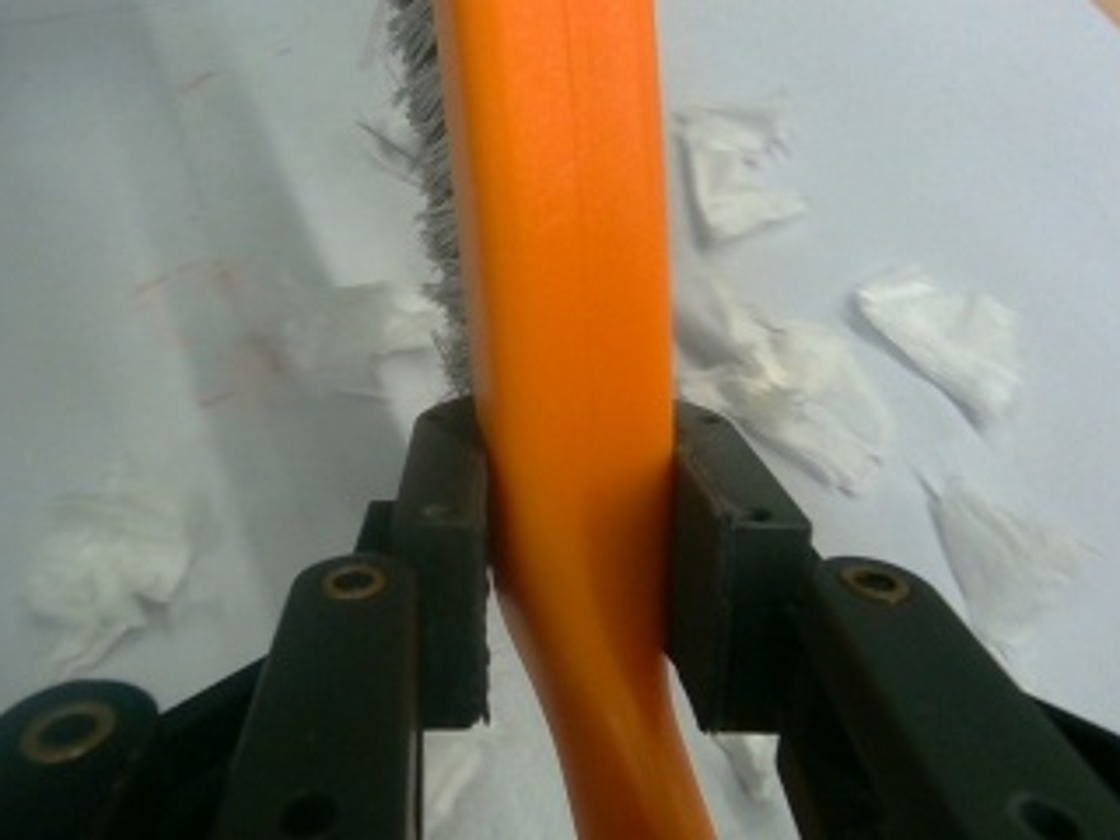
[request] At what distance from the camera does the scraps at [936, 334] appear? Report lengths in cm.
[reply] around 24.2 centimetres
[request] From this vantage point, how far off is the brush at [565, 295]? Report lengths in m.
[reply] around 0.084 metres
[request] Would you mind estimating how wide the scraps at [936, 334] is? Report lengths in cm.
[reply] around 5.2 centimetres
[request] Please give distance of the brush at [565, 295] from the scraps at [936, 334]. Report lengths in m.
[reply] around 0.207 metres
